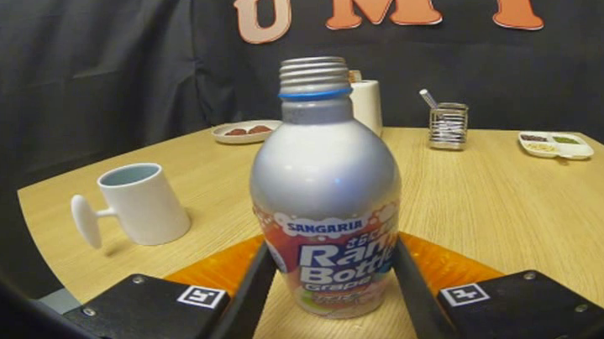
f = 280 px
If the box drawn around the silver bottle at (x=325, y=190) is expanded until it covers the white cup too, which vertical edge of the box stays where it was, the left or right one?
Right.
If the silver bottle at (x=325, y=190) tows the white cup behind it, which way is the pair heading in the image, left or right?
Right.
A robot reported the silver bottle at (x=325, y=190) as the more distant object compared with the white cup. Was that report accurate?
No.
If a portrait-mode effect kept the foreground crisp and blurred the background, which of the white cup or the silver bottle at (x=325, y=190) would end up sharper?
The silver bottle.
